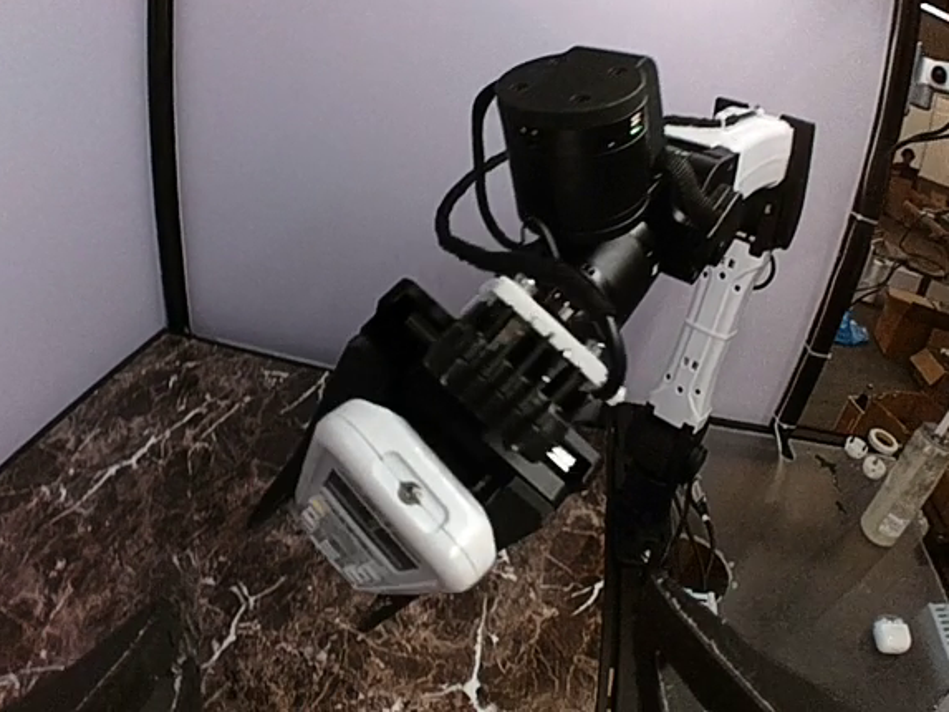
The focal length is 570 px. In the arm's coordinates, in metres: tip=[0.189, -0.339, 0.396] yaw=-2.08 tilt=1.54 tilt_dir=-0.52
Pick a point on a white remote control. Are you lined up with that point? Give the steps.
White remote control: at (395, 497)
Going straight down, the gripper lands: below the image
Error right in the image ≈ -0.004 m
Error up in the image ≈ 0.026 m
Image right, in the arm's axes = (cos(yaw), sin(yaw)) = (cos(-2.08), sin(-2.08)) = (-0.487, -0.873)
Image up, in the arm's axes = (-sin(yaw), cos(yaw)) = (0.873, -0.487)
Move = error right × image right + error up × image up = -0.004 × (-0.487, -0.873) + 0.026 × (0.873, -0.487) = (0.025, -0.009) m
Target = tip + move = (0.189, -0.339) + (0.025, -0.009) = (0.214, -0.348) m
Length of the move = √(0.025² + (-0.009)²) = 0.027 m
Lined up (within 0.02 m)? 0.027 ≥ 0.02, so no
